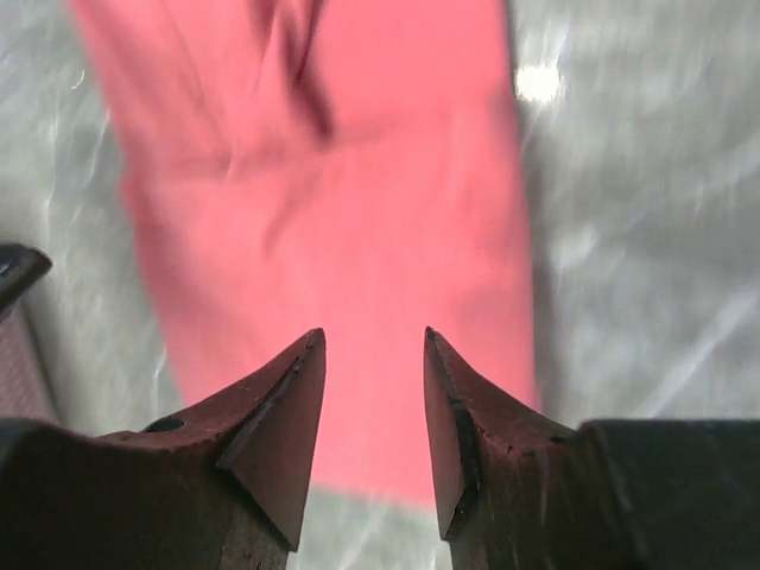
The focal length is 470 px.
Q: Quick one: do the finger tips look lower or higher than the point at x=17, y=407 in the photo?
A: higher
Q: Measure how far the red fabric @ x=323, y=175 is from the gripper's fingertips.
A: 11.6 cm
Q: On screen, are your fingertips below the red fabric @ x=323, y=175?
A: yes
